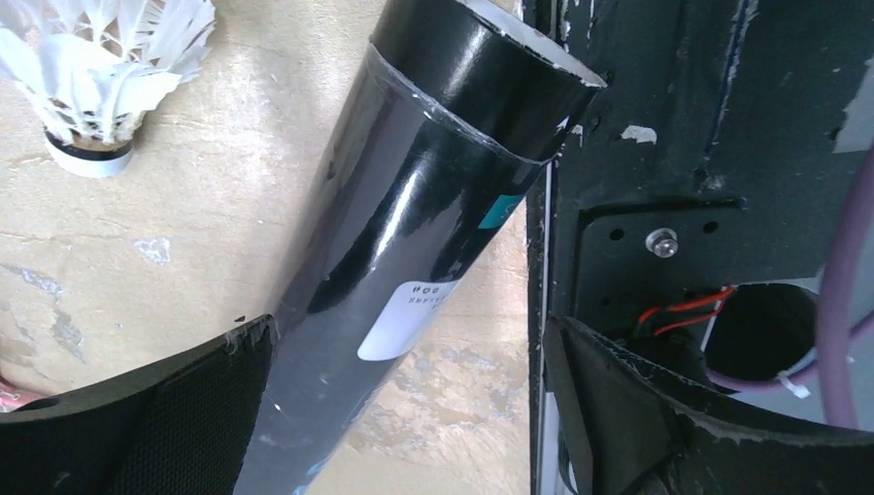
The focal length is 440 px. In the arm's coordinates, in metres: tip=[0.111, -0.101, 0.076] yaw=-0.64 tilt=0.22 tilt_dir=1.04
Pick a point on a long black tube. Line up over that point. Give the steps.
Long black tube: pixel (463, 110)
Spot straight below the gripper: (422, 307)
Gap right in the picture ≈ 0.012 m
Gap up in the picture ≈ 0.070 m
Picture right, in the arm's axes = (cos(yaw), sin(yaw)) = (cos(-0.64), sin(-0.64)) = (0.802, -0.597)
Picture up, in the arm's axes = (-sin(yaw), cos(yaw)) = (0.597, 0.802)
Move = gap right · picture right + gap up · picture up = 0.012 · (0.802, -0.597) + 0.070 · (0.597, 0.802) = (0.051, 0.049) m
Target = tip + move = (0.111, -0.101) + (0.051, 0.049) = (0.162, -0.052) m
Distance to move = √(0.051² + 0.049²) = 0.071 m
Lined up to begin with (within 0.02 m)? 0.071 ≥ 0.02, so no
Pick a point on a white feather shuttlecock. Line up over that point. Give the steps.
White feather shuttlecock: pixel (98, 92)
Spot straight below the gripper: (422, 307)
Gap right in the picture ≈ -0.093 m
Gap up in the picture ≈ 0.069 m
Picture right, in the arm's axes = (cos(yaw), sin(yaw)) = (cos(-0.64), sin(-0.64)) = (0.802, -0.597)
Picture up, in the arm's axes = (-sin(yaw), cos(yaw)) = (0.597, 0.802)
Move = gap right · picture right + gap up · picture up = -0.093 · (0.802, -0.597) + 0.069 · (0.597, 0.802) = (-0.033, 0.111) m
Target = tip + move = (0.111, -0.101) + (-0.033, 0.111) = (0.078, 0.010) m
Distance to move = √((-0.033)² + 0.111²) = 0.116 m
Lined up to begin with (within 0.02 m)? 0.116 ≥ 0.02, so no
